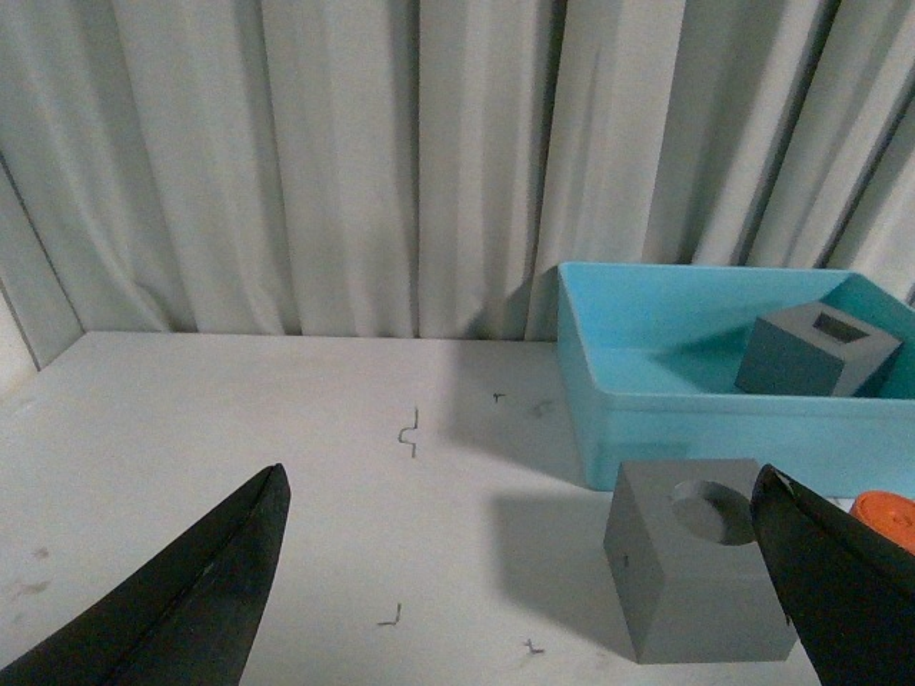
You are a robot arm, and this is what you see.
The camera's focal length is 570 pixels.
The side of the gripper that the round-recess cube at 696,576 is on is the right.
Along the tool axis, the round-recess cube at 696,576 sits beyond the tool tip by 11.9 cm.
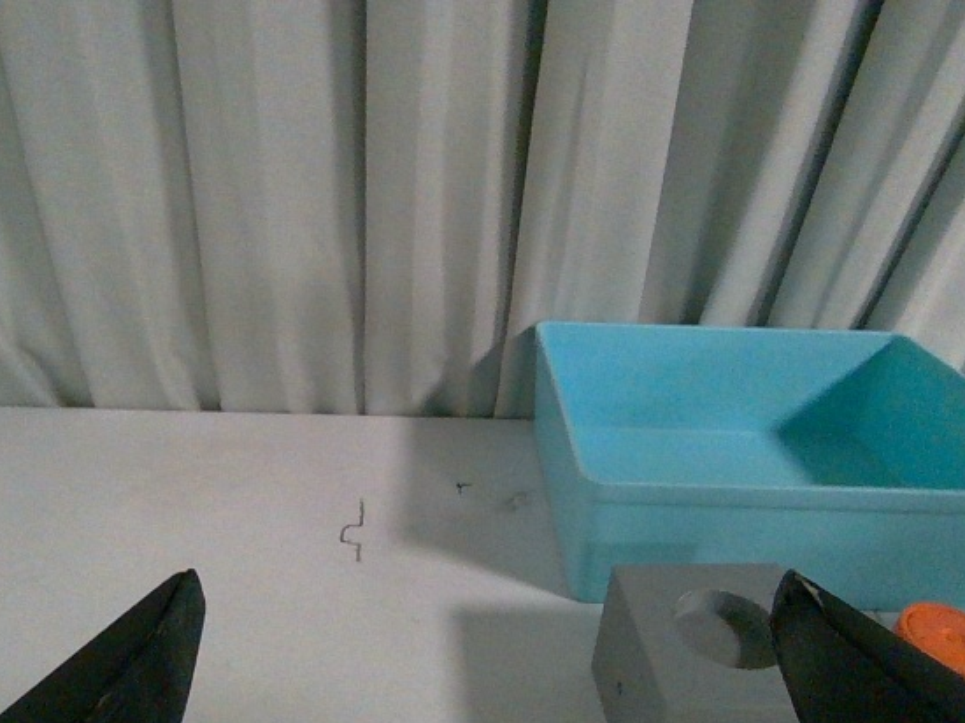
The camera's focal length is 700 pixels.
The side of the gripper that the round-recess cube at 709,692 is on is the right.
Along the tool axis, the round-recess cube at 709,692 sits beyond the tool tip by 12.6 cm.
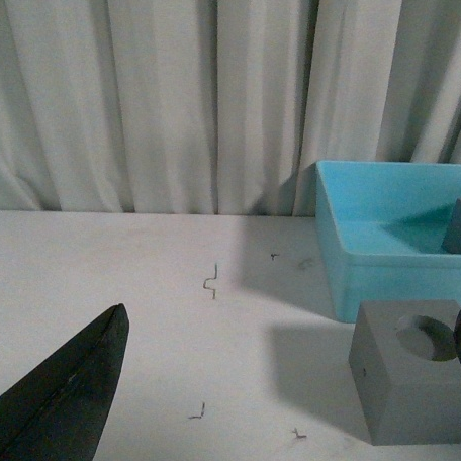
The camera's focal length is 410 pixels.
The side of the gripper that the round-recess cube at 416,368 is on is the right.
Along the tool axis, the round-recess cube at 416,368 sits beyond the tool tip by 13.1 cm.
